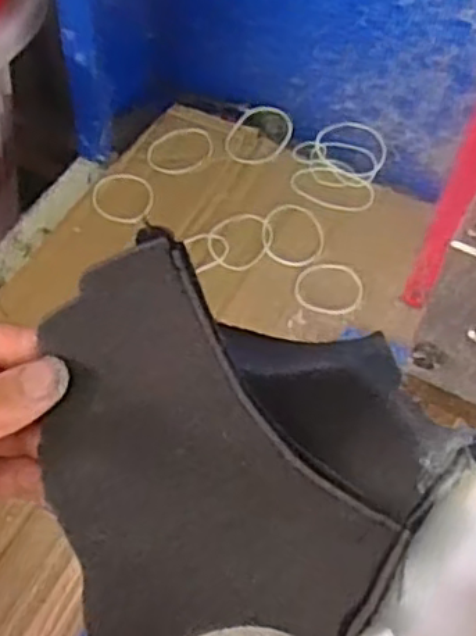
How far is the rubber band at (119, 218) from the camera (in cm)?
64.2
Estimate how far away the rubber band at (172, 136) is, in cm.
67.3
